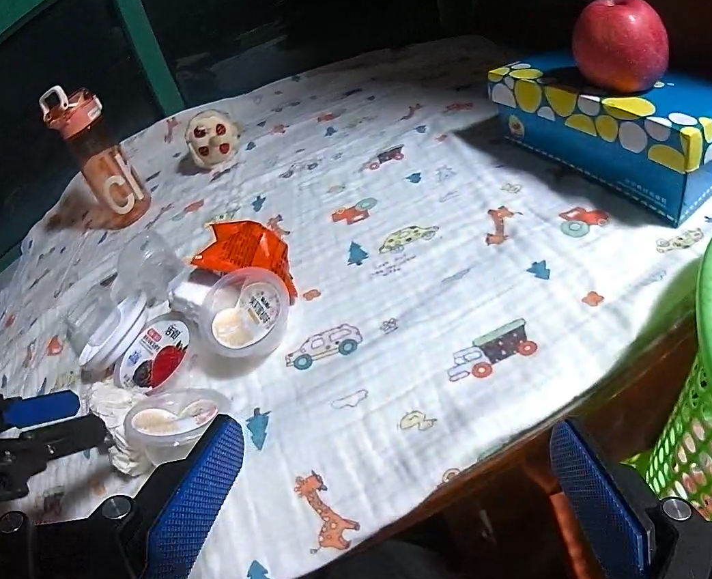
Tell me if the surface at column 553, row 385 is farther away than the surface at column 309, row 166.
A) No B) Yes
A

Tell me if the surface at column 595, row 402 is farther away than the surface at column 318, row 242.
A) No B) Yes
A

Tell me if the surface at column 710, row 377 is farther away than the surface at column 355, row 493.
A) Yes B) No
B

